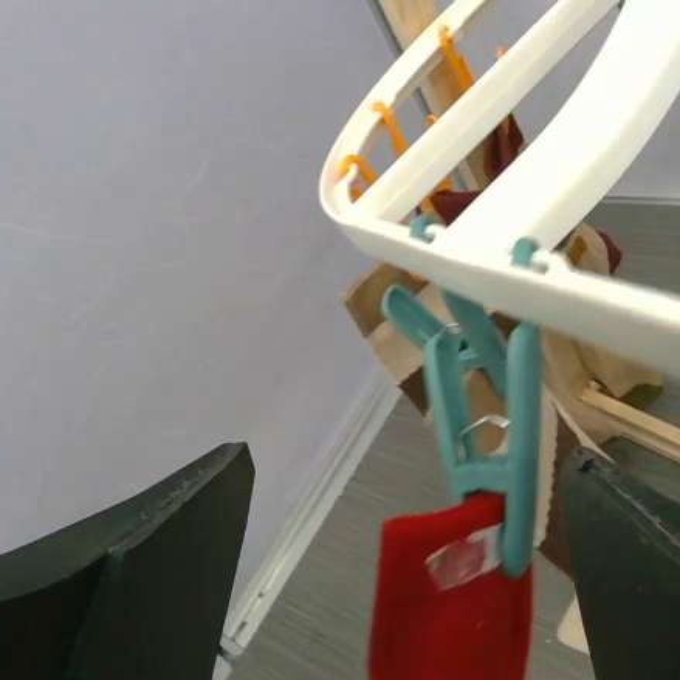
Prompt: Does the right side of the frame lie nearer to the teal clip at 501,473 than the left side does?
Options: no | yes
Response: yes

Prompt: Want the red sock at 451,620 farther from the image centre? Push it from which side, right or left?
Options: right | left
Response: left

